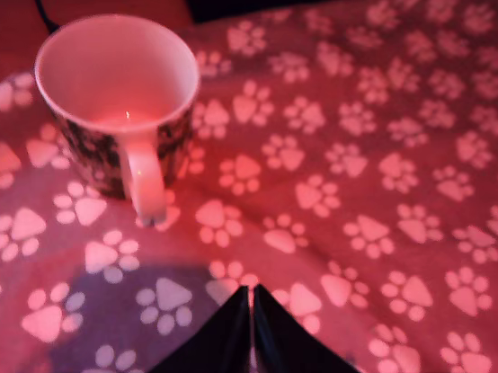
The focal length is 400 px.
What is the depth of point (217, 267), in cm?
25.1
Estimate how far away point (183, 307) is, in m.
0.236
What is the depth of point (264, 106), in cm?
31.4
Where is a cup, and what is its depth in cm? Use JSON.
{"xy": [116, 89], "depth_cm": 26.3}
